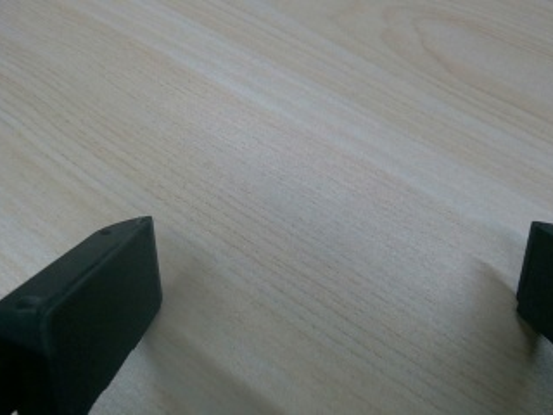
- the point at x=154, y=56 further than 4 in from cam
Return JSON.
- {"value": true}
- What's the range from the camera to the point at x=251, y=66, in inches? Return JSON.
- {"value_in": 5.4}
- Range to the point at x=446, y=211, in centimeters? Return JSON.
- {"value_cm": 10.7}
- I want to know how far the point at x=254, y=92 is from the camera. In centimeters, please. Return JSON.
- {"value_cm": 13.1}
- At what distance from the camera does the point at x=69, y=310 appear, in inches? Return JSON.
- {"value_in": 2.3}
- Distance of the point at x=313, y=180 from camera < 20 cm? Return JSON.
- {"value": true}
